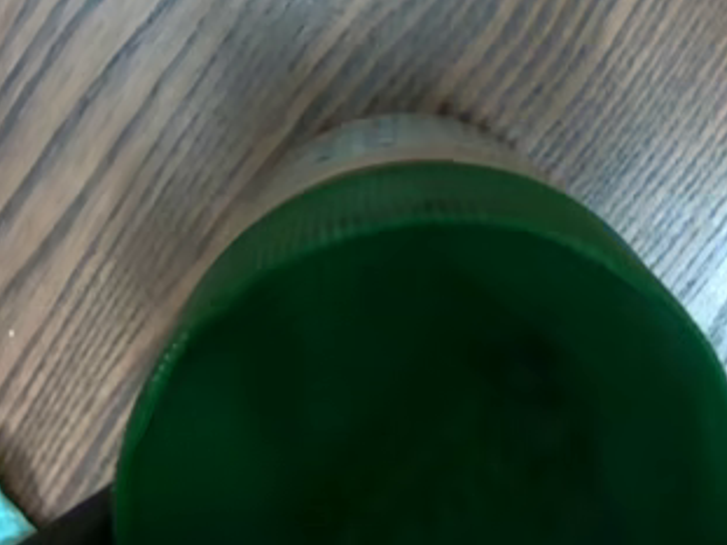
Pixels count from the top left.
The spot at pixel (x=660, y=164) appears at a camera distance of 14.9 cm.
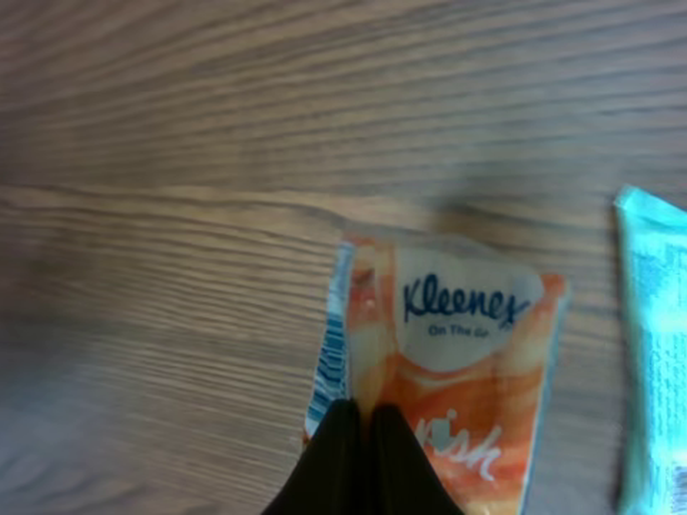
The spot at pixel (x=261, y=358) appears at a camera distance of 23.0 cm.
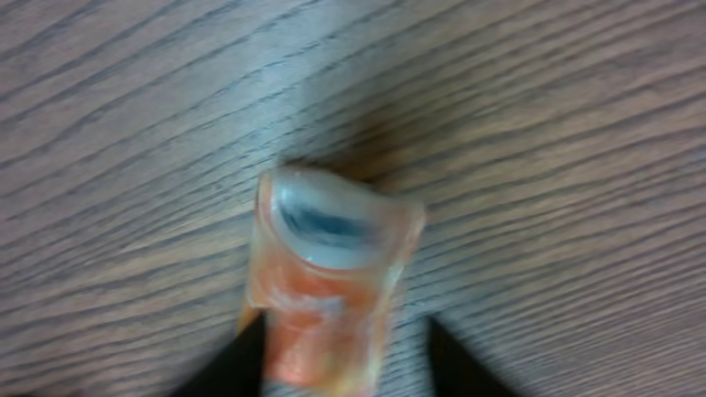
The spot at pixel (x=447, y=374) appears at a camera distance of 8.3 cm.
